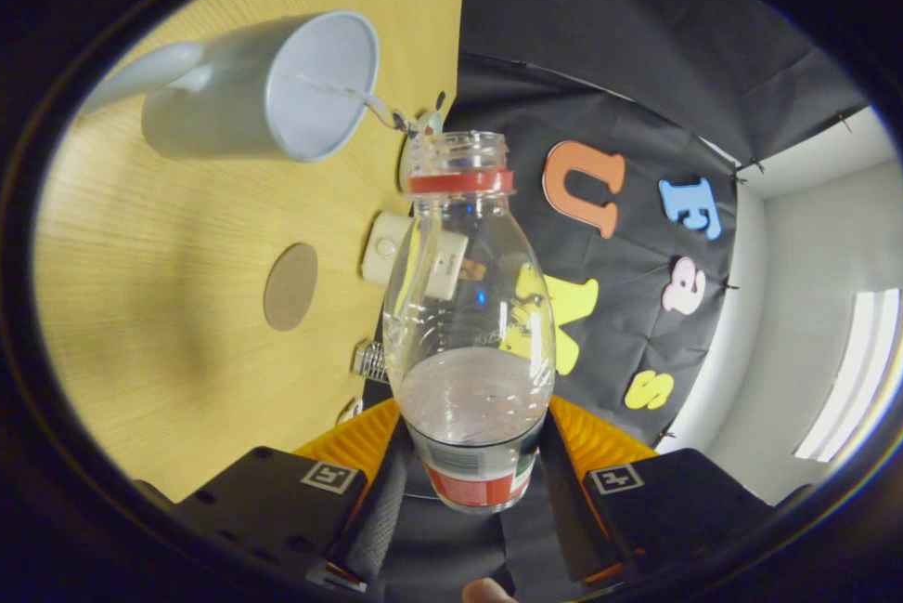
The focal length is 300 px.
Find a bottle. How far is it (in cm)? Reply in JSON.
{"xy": [469, 316], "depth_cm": 8.9}
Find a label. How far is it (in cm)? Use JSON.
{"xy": [481, 474], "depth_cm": 10.0}
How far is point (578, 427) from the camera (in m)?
0.101
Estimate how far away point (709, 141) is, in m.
0.918
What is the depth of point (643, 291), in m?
0.968
